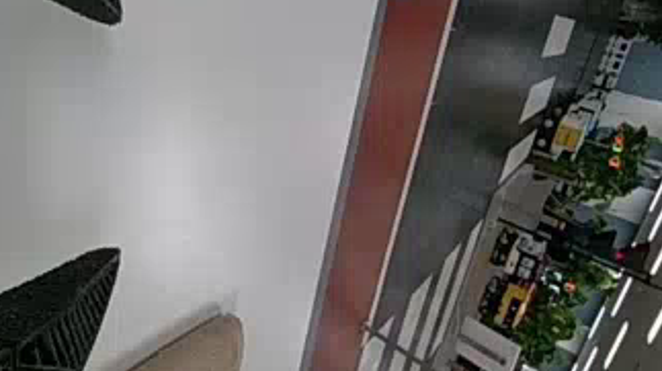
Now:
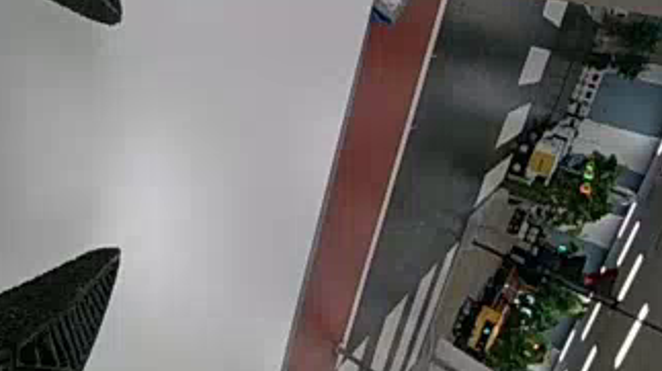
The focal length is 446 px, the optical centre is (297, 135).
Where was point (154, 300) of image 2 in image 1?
[171, 253]
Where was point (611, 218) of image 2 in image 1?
[642, 192]
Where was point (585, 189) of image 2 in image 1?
[613, 162]
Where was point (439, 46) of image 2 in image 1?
[459, 17]
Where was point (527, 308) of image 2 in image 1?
[555, 285]
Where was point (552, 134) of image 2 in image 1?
[578, 107]
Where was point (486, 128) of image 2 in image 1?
[509, 103]
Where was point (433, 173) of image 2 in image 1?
[455, 149]
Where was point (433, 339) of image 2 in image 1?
[459, 316]
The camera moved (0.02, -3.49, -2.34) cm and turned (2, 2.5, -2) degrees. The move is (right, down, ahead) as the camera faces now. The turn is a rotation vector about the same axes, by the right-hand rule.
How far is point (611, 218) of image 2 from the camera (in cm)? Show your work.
Match in image 1: (642, 192)
Lens distortion: small
Corrected for the turn = (642, 192) rotated by (-2, -2.5, 2) degrees = (611, 217)
Shift in y = 217 - 218 = -1 px, too small to triangulate
Depth by eye ≈ 890.7 cm
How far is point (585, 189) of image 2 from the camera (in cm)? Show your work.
Match in image 1: (613, 162)
Lens distortion: small
Corrected for the turn = (613, 162) rotated by (-2, -2.5, 2) degrees = (584, 187)
Shift in y = 187 - 189 = -2 px, too small to triangulate
Depth by eye ≈ 806.6 cm
